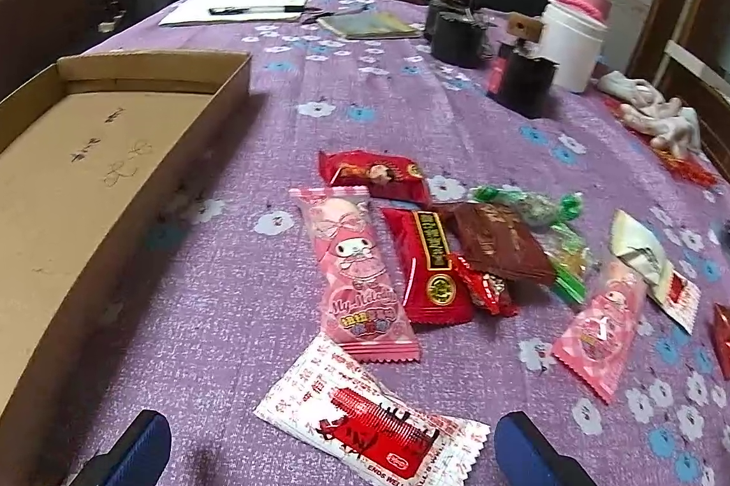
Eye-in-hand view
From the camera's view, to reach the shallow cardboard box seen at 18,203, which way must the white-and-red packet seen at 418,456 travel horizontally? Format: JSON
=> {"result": "left"}
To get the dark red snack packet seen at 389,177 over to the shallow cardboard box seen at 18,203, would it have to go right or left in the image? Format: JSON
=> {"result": "left"}
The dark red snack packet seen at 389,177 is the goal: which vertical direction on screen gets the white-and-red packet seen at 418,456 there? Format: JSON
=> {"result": "up"}
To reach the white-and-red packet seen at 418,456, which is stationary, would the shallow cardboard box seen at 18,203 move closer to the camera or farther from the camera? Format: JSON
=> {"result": "closer"}
